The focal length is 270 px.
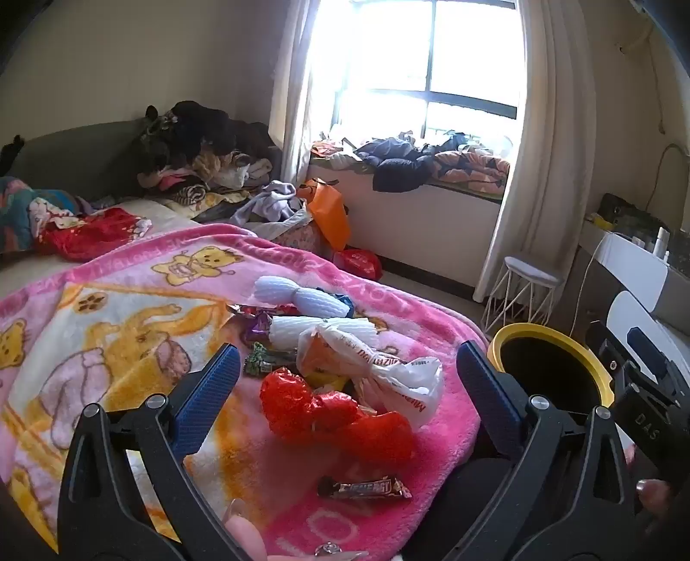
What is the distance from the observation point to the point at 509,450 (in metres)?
0.057

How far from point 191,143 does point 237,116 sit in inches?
42.39

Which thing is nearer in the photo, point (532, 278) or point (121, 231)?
point (121, 231)

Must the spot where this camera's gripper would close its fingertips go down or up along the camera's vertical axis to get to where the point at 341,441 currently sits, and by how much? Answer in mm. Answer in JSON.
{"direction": "down", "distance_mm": 111}

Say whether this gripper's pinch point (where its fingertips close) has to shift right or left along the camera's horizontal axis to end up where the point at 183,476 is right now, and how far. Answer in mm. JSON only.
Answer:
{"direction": "left", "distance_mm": 37}

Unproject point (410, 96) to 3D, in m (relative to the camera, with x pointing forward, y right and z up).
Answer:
(1.923, 0.578, 1.582)

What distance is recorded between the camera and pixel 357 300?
48.2 centimetres

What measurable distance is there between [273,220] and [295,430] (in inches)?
55.10

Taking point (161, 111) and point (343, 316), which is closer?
point (343, 316)

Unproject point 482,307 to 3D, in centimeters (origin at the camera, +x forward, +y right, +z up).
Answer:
(148.5, 85.0, -20.0)

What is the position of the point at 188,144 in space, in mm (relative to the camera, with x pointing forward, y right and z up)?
(1295, -971, 806)

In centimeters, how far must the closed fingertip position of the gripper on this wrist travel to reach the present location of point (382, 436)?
13.1

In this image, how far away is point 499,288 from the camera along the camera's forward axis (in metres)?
1.192

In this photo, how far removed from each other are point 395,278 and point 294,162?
42.78 inches

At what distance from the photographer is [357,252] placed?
5.714 feet

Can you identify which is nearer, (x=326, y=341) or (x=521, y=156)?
(x=326, y=341)

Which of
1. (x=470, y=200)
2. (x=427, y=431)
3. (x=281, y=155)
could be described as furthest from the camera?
(x=281, y=155)

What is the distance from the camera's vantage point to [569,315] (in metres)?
1.130

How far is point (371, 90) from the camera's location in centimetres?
206.5

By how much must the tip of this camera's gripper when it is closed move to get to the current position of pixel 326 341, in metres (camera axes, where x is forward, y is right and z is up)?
(0.136, -0.019, -0.034)

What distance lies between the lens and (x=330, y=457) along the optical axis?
21.0 centimetres

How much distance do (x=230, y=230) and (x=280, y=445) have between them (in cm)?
67.8

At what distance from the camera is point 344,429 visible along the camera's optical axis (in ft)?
0.660

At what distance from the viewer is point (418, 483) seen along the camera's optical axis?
0.594ft

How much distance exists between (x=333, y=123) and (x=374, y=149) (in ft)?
2.602

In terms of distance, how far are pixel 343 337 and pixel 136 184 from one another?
201.9 cm

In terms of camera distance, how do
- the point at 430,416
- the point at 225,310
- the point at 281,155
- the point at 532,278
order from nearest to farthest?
the point at 430,416 < the point at 225,310 < the point at 532,278 < the point at 281,155
